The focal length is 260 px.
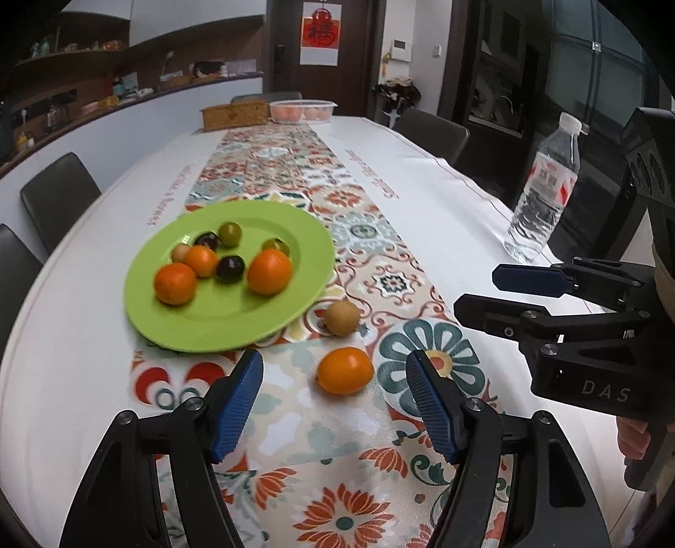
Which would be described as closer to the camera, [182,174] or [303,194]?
[303,194]

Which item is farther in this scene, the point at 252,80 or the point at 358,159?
the point at 252,80

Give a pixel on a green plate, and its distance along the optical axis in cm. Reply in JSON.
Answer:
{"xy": [203, 319], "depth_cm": 19.3}

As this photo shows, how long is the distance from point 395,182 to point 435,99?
5.658ft

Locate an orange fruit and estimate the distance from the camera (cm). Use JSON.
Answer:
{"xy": [345, 369], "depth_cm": 15.6}

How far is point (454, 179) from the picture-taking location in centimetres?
50.3

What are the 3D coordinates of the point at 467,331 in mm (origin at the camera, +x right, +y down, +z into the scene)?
(121, 41, 212)

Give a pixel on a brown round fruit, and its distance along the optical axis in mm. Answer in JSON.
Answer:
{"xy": [341, 318], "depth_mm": 191}

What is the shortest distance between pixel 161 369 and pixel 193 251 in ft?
0.36

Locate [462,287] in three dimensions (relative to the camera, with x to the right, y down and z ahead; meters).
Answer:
(0.136, 0.001, 0.253)

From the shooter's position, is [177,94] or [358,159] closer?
[358,159]

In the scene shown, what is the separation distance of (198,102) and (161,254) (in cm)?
181.1

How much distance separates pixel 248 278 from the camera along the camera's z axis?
0.20 meters

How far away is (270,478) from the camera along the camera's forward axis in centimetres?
12.3

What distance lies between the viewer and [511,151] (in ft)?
5.84

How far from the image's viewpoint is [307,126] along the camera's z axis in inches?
30.70

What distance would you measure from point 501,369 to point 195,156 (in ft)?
2.43

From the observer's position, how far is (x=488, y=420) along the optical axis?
0.06m

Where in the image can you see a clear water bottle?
(541,192)

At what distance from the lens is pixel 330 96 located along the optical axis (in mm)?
1887

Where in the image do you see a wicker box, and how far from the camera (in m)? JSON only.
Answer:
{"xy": [234, 115], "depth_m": 0.756}

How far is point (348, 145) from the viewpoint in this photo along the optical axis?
602 millimetres
